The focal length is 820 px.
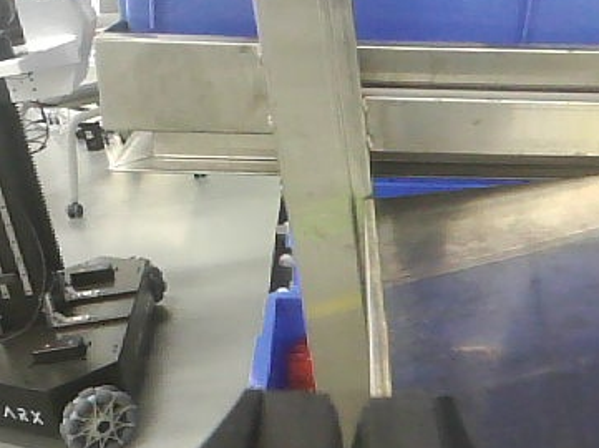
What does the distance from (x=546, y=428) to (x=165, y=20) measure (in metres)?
0.45

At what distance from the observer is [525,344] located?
0.39m

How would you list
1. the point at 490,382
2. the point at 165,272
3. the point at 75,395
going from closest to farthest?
the point at 490,382
the point at 75,395
the point at 165,272

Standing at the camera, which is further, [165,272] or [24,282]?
[165,272]

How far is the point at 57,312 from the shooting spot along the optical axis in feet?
6.24

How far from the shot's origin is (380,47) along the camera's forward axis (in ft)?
1.98

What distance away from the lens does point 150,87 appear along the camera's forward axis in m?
0.61

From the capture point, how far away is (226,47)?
59.4cm

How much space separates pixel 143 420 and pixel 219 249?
2.799ft

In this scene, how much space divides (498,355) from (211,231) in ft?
7.66

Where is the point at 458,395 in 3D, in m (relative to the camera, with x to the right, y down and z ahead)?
(0.069, 0.075, 0.353)

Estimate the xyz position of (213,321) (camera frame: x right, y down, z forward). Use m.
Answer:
(-0.224, 0.252, 2.118)

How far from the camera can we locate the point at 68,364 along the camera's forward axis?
5.597 ft

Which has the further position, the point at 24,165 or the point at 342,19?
the point at 24,165

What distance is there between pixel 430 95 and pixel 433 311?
0.21 meters

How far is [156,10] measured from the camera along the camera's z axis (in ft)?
2.11

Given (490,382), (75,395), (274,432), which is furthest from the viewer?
(75,395)

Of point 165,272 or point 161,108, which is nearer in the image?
point 161,108

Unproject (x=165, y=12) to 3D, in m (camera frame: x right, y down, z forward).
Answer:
(-0.103, -0.163, 0.642)

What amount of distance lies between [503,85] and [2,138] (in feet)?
4.24

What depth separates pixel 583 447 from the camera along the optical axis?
313 millimetres

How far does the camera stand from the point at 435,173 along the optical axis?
609 millimetres

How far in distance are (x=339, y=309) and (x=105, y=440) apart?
1184 millimetres
